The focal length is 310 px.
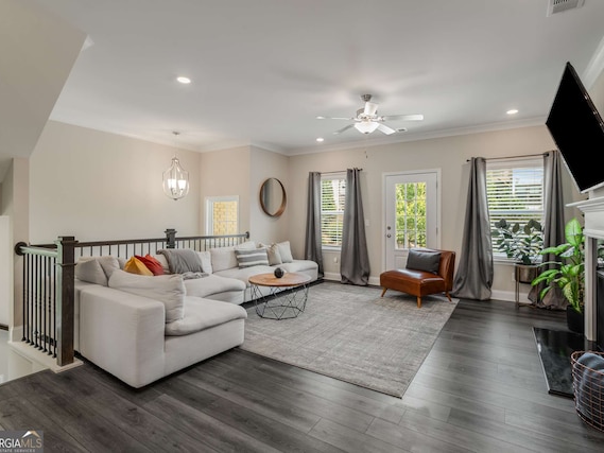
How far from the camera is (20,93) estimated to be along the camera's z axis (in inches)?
105

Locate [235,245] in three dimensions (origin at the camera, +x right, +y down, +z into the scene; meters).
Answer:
(-1.23, 0.35, 5.81)

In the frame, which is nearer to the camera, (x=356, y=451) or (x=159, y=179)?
(x=356, y=451)

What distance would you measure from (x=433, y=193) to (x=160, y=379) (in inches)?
188

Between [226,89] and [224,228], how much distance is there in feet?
11.4

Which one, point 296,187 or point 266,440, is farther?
point 296,187

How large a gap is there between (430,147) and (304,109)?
247 centimetres

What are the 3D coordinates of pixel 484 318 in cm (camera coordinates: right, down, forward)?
(235, 118, 387)

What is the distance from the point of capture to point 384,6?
7.24 ft

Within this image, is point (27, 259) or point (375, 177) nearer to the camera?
point (27, 259)

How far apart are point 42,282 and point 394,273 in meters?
4.34

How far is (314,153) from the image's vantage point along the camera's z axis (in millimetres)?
6661

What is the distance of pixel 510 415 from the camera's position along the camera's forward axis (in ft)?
6.44

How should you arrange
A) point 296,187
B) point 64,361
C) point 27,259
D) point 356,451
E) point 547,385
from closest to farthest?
point 356,451
point 547,385
point 64,361
point 27,259
point 296,187

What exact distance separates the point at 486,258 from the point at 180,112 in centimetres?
513

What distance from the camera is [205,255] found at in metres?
4.84

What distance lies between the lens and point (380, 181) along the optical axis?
19.2ft

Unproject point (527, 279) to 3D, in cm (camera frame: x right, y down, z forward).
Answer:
(325, 76, 432)

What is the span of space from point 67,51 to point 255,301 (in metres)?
3.58

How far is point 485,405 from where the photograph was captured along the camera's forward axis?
6.79 feet

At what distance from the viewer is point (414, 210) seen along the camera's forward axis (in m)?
5.52

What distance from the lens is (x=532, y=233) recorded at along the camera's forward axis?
14.7 ft

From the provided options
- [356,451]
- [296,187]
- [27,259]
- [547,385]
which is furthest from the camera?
[296,187]
